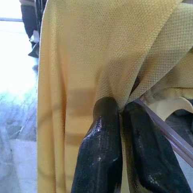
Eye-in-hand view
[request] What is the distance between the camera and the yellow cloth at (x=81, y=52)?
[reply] 0.110 metres
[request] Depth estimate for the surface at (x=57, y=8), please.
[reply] 0.113 metres
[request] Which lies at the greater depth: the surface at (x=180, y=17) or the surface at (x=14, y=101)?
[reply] the surface at (x=14, y=101)
